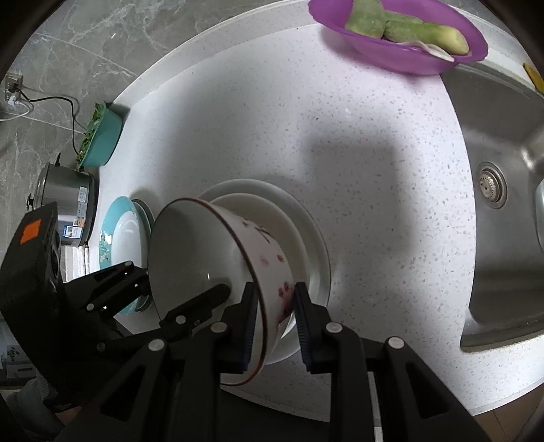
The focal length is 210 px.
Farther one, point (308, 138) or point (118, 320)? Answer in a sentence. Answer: Point (118, 320) lies farther out.
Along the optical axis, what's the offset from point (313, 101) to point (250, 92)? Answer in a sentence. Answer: The gap is 0.037 m.
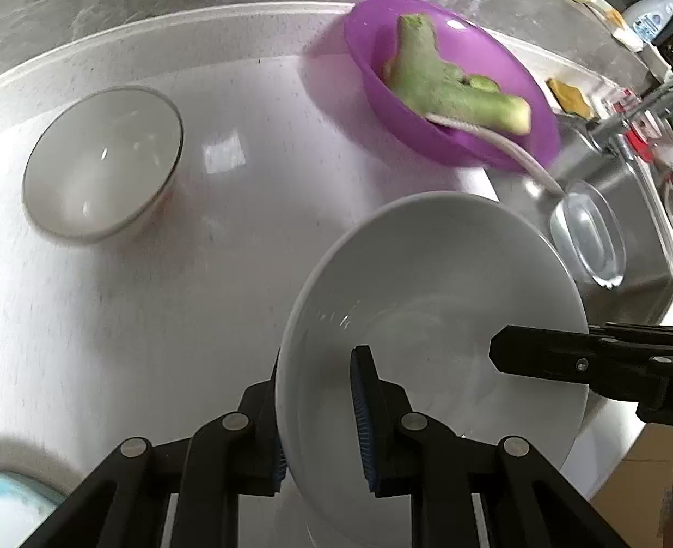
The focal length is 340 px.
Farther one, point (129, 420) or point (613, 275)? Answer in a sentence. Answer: Point (613, 275) lies farther out.
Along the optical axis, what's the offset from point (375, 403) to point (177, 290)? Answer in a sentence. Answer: The gap is 0.114 m.
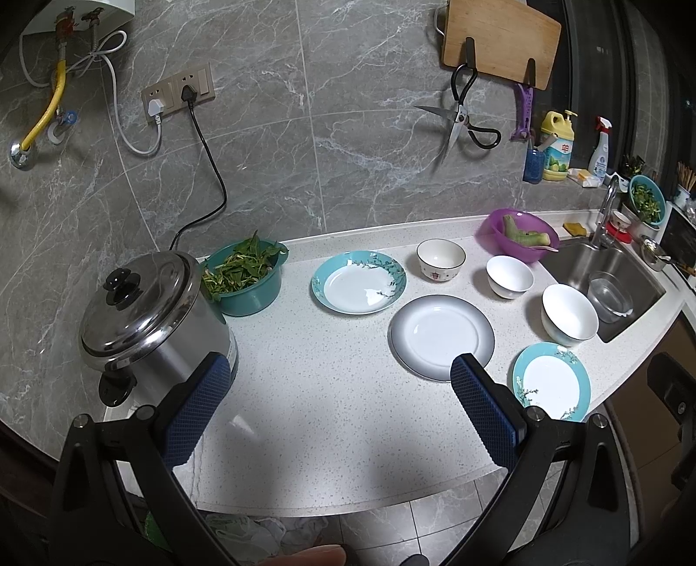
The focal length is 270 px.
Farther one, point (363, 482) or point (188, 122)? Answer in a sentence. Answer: Point (188, 122) lies farther out.
